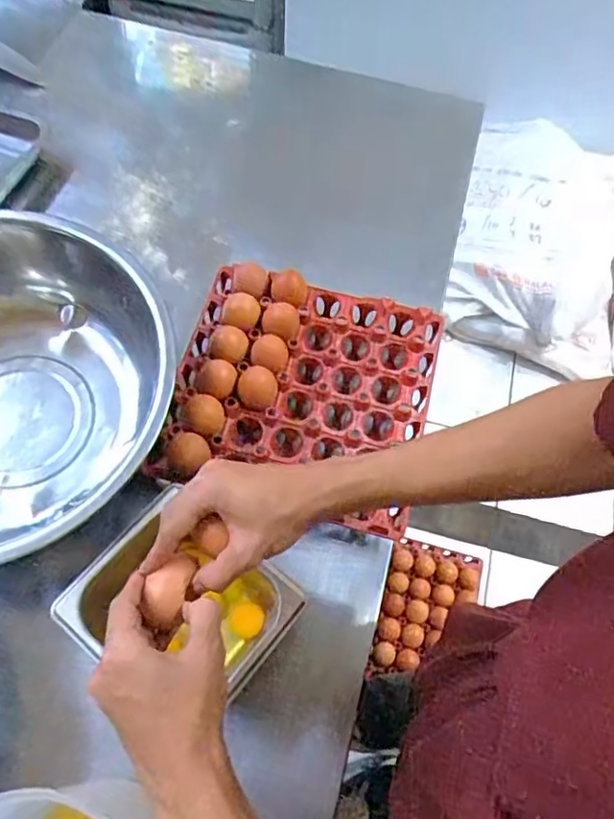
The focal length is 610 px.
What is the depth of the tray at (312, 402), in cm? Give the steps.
Opposite edges: (178, 372), (434, 372)
Physical size ≈ 28.9 cm
Size in pixels = 434 − 178 = 256 px
Distance from the camera = focal length × physical size / size in pixels = 610 × 28.9 / 256 = 68.9 cm
